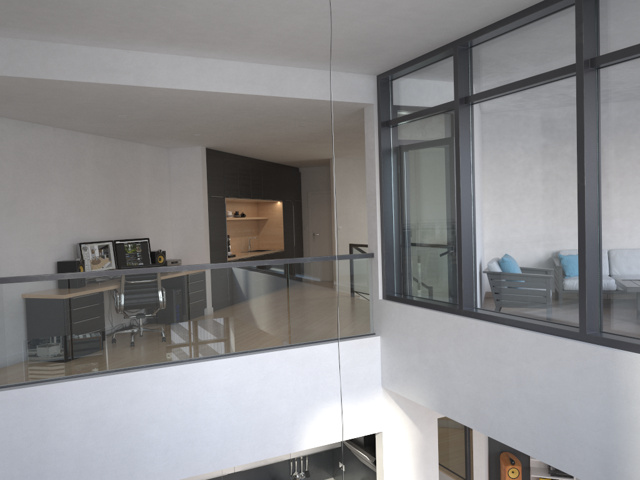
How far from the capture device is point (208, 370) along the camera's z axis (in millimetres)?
5168

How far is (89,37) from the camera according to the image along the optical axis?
4.43 meters

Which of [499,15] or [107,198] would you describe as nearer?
[499,15]

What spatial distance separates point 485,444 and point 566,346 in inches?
179

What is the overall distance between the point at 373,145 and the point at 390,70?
793mm

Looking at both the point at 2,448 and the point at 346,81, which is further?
the point at 346,81

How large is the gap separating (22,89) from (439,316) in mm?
4210

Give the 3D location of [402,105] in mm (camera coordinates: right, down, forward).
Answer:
(852, -1396, 5745)

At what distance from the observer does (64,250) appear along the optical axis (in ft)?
22.4

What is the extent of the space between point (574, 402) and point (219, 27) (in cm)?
378

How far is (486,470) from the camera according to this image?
8.08m

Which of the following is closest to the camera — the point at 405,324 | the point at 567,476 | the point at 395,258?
the point at 405,324

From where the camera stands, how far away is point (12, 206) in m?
6.12

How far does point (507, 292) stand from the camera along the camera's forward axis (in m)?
4.56

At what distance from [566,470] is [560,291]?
1.26m

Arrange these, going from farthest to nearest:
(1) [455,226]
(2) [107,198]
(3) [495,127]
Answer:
1. (2) [107,198]
2. (1) [455,226]
3. (3) [495,127]

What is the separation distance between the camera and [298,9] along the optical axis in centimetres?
397

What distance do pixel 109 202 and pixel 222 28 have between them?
409 centimetres

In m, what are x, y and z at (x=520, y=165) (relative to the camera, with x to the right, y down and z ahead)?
(1.58, -0.59, 4.37)

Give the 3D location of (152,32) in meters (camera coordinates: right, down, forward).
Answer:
(-1.32, -1.63, 4.37)

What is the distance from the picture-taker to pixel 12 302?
4529mm

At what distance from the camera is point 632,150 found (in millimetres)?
3540

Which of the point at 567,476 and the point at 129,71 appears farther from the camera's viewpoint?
the point at 567,476
